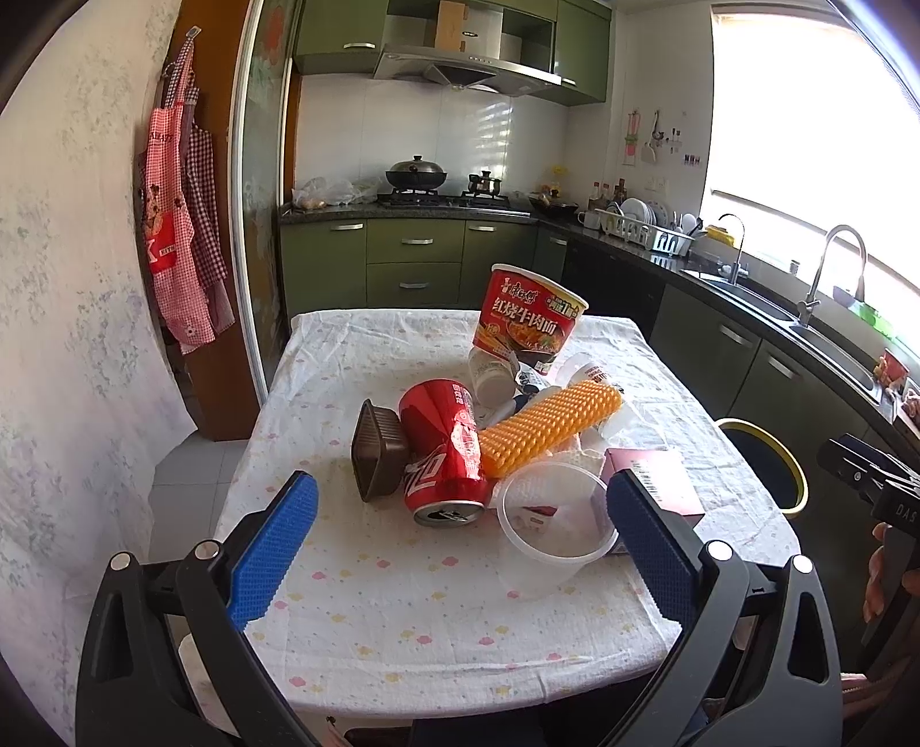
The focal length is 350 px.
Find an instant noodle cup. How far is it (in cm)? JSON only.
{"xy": [528, 315], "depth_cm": 39.0}
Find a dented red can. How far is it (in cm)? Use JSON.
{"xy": [448, 488], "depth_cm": 23.2}
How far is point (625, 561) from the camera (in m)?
0.240
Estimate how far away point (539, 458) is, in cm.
26.3
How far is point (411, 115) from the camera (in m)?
1.601
